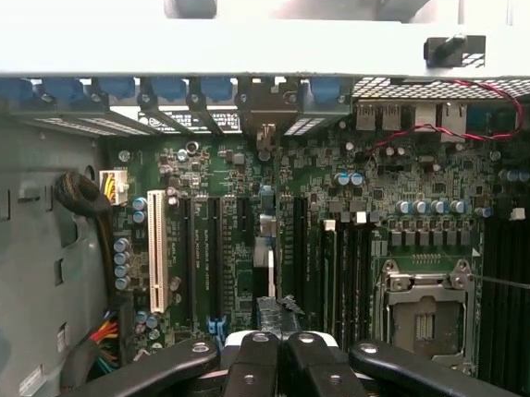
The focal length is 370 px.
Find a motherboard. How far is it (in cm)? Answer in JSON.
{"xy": [358, 222], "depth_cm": 25.0}
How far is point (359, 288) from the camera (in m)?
0.268
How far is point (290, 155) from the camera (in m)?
0.263
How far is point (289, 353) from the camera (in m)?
0.107
